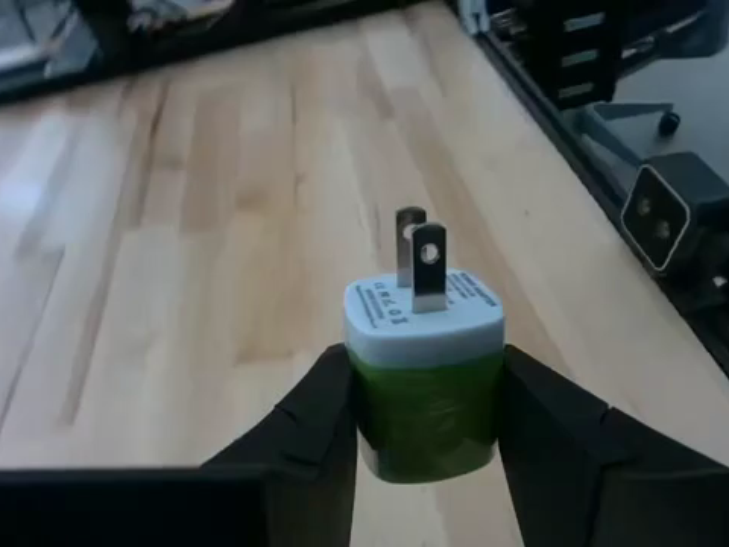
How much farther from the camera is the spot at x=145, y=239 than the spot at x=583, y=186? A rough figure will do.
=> Estimated 47 millimetres.
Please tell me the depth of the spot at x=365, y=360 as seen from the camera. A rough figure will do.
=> Roughly 85 millimetres.
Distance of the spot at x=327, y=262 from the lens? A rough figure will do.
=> 307 millimetres or so.
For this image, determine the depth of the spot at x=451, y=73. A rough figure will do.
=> Depth: 435 millimetres.
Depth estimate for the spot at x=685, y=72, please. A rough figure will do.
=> It's about 1811 millimetres away.
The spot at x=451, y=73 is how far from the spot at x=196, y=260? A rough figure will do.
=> About 274 millimetres, straight-line.
